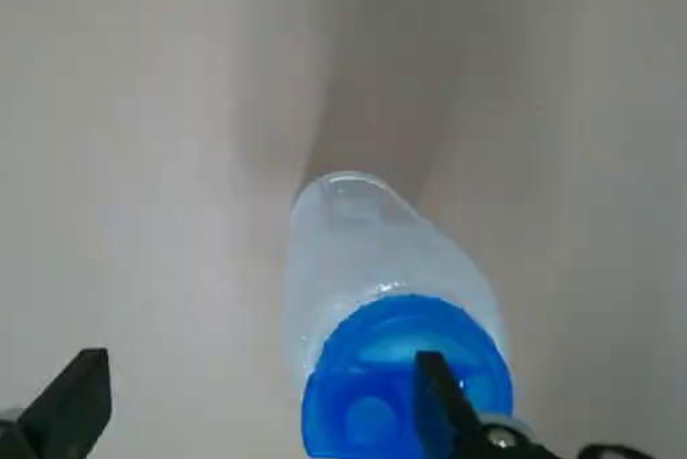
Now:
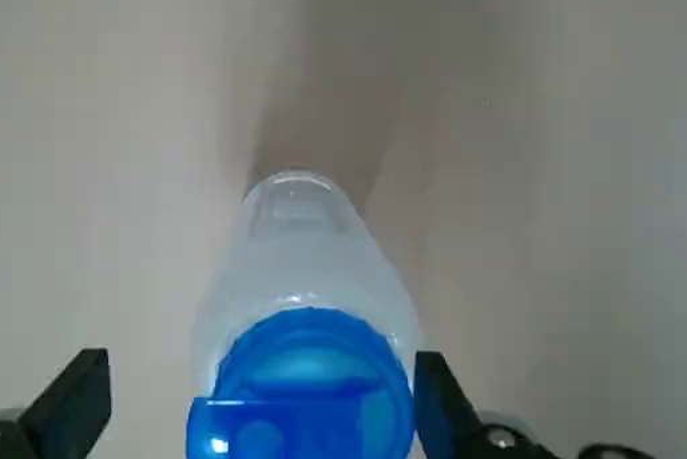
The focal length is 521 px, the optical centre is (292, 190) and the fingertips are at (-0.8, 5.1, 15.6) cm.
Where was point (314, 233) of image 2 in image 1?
[386, 229]
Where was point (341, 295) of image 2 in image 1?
[434, 284]
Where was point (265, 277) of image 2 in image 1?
[360, 268]
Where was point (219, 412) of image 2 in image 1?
[332, 388]
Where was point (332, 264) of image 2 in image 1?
[416, 257]
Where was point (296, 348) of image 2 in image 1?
[399, 331]
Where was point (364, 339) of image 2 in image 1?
[463, 324]
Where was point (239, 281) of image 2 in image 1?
[333, 272]
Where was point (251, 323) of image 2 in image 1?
[354, 308]
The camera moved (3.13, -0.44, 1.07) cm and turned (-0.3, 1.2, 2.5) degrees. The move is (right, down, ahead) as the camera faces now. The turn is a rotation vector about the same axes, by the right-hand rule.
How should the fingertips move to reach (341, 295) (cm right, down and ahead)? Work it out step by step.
Same point in image 1: (434, 284)
Lens distortion: small
Corrected for the turn = (434, 284) rotated by (0.3, -1.2, -2.5) degrees = (426, 275)
Parallax in x = 426 - 341 = 85 px
Pixels from centre = 426 - 292 = 134 px
Depth = (focal length * move right - pixels from centre * move ahead) / parallax = (521 * 3.13 - 134 * 1.07) / 85 = (1630.73 - 143.38) / 85 = 1487.35 / 85 = 17.5 cm
Right of the camera = (x - centre x) * depth / focal length = (341 - 292) * 17.5 / 521 = 1.6 cm
Down from the camera = (y - centre y) * depth / focal length = (295 - 190) * 17.5 / 521 = 3.5 cm
Offset = (right, down, depth) - fingertips = (1.6, 3.5, 17.5) - (-0.8, 5.1, 15.6) = (2.4, -1.6, 1.9) cm
Between the fingers? no
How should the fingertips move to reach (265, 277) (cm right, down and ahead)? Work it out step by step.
Same point in image 1: (360, 268)
Lens distortion: small
Corrected for the turn = (360, 268) rotated by (0.3, -1.2, -2.5) degrees = (352, 262)
Parallax in x = 352 - 265 = 87 px
Pixels from centre = 352 - 292 = 60 px
Depth = (focal length * move right - pixels from centre * move ahead) / parallax = (521 * 3.13 - 60 * 1.07) / 87 = (1630.73 - 64.2) / 87 = 1566.53 / 87 = 18.0 cm
Right of the camera = (x - centre x) * depth / focal length = (265 - 292) * 18.0 / 521 = -0.9 cm
Down from the camera = (y - centre y) * depth / focal length = (277 - 190) * 18.0 / 521 = 3.0 cm
Offset = (right, down, depth) - fingertips = (-0.9, 3.0, 18.0) - (-0.8, 5.1, 15.6) = (-0.1, -2.1, 2.4) cm
Between the fingers? no
